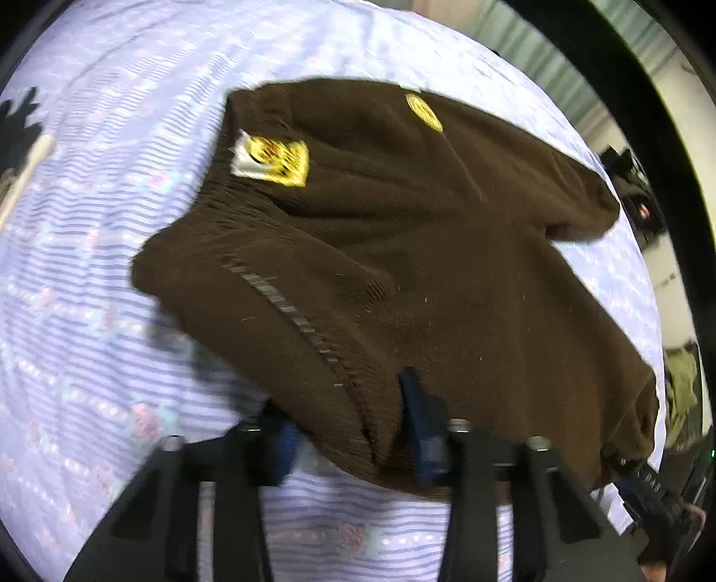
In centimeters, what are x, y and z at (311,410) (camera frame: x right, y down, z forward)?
(-1.4, 3.5, 8.6)

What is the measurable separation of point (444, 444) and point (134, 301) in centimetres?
17.5

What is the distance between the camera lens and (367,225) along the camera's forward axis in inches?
5.85

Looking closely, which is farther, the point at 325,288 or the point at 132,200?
the point at 132,200

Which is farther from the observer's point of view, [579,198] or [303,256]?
[579,198]

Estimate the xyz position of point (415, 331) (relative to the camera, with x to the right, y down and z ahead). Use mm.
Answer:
(30, 13, 131)

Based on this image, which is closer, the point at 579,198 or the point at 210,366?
the point at 210,366

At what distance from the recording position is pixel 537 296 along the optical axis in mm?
171

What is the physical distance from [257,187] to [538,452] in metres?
0.17

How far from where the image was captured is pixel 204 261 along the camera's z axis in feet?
0.30

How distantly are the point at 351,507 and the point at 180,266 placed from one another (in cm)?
14.2

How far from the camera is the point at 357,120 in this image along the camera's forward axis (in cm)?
17.0

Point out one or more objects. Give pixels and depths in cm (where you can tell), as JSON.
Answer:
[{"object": "yellow label", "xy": [273, 161], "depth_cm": 13.6}, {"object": "dark folded garment", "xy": [455, 276], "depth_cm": 14.9}, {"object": "lilac striped bedsheet", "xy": [80, 286]}]

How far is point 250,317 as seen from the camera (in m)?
0.09

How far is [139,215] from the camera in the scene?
14.3 cm

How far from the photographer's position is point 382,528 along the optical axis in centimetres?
11.8

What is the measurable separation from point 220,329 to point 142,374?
8.7 centimetres

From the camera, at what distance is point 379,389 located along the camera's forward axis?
3.77 inches
